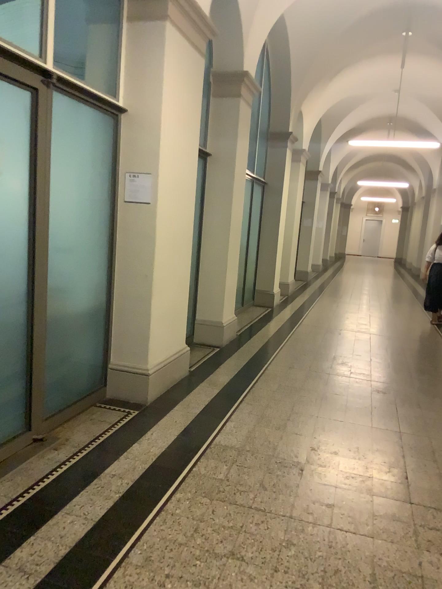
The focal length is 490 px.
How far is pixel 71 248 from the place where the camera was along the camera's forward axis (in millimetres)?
3213

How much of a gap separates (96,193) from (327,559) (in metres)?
2.67

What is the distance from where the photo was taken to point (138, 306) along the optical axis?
3.81m

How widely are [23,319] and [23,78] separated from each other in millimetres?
1312

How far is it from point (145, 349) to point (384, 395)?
214 cm

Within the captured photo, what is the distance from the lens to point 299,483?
9.05 feet

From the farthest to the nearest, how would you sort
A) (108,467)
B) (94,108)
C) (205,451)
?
(94,108), (205,451), (108,467)

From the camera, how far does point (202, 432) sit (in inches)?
131

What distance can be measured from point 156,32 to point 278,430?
2942 mm

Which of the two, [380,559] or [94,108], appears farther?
[94,108]

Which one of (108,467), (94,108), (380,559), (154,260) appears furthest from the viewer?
(154,260)

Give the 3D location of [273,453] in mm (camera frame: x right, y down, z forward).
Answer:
(342, 1050, 3104)

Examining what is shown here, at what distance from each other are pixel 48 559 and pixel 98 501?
43 centimetres

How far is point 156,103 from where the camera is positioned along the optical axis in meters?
3.49

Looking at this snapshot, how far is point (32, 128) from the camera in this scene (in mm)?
2684

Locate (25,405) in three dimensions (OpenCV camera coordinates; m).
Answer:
(-1.15, 0.69, 2.88)

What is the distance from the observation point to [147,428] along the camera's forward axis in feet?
10.9

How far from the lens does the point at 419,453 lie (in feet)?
10.6

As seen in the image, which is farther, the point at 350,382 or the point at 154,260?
the point at 350,382

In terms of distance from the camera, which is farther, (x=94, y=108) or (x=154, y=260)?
(x=154, y=260)

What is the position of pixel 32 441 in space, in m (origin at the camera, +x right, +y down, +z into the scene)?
(-1.12, 0.92, 2.92)

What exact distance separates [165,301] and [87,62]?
183cm

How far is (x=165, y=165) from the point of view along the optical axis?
3.64 meters
